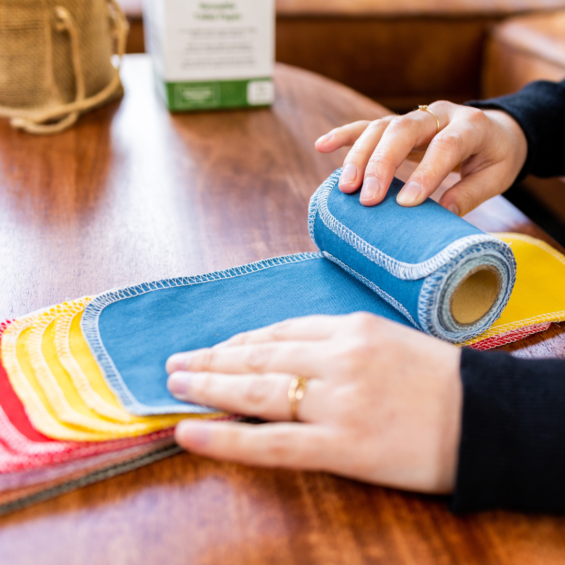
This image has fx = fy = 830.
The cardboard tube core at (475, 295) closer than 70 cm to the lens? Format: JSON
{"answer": true}

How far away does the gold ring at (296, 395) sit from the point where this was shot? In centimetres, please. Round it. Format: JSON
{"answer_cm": 38}

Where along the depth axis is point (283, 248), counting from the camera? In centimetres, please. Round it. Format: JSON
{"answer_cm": 54}

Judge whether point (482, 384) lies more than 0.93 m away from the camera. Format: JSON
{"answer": false}

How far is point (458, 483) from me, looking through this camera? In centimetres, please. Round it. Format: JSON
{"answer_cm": 36}

